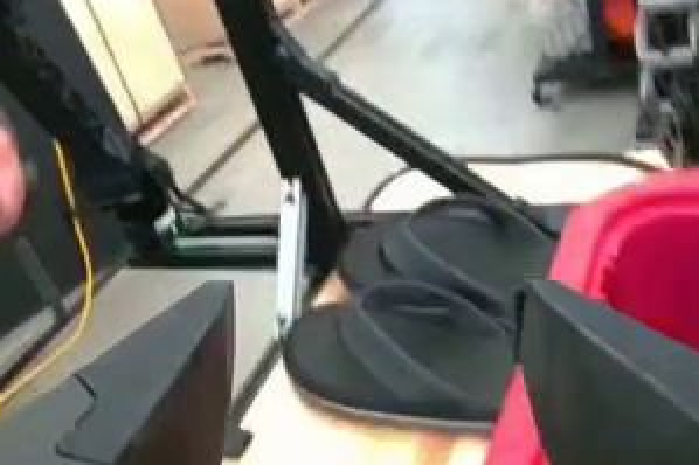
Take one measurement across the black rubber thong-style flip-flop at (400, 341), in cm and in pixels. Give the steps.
Real span ≈ 11.5 cm
Edge pixels: (389, 422), (409, 283)
Span in pixels = sqrt((409 - 389)^2 + (422 - 283)^2) = 140 px
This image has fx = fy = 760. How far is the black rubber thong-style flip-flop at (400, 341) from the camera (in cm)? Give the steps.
Distance = focal length * real span / span in pixels = 760 * 11.5 / 140 = 62.4 cm
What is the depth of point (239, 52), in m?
0.667
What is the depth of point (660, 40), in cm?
217.5
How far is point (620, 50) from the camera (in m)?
2.511
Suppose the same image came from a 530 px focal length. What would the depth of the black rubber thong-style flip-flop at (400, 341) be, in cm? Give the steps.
Distance = focal length * real span / span in pixels = 530 * 11.5 / 140 = 43.5 cm
